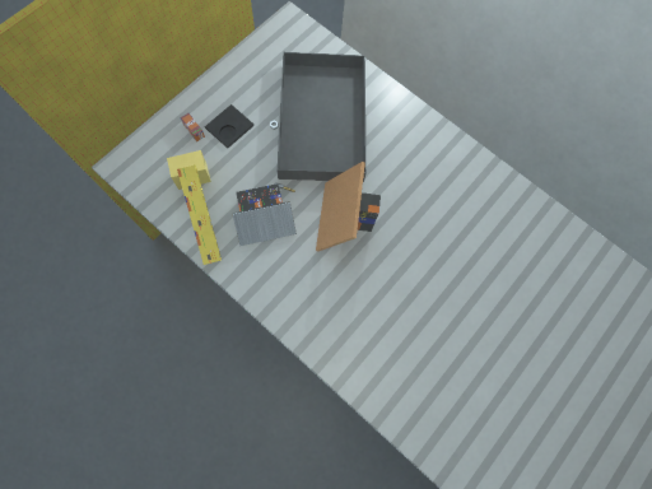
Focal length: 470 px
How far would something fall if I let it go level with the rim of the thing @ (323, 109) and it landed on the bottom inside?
5 cm.
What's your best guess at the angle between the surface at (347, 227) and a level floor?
60°.
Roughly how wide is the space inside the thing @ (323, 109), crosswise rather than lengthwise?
21 cm.
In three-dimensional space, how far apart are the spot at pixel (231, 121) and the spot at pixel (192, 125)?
10 cm.
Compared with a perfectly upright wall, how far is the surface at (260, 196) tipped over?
90°.
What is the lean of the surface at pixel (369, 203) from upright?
90°.
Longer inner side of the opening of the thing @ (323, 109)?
33 cm.
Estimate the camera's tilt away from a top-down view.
18°.
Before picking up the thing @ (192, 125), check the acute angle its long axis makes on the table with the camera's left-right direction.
53°.
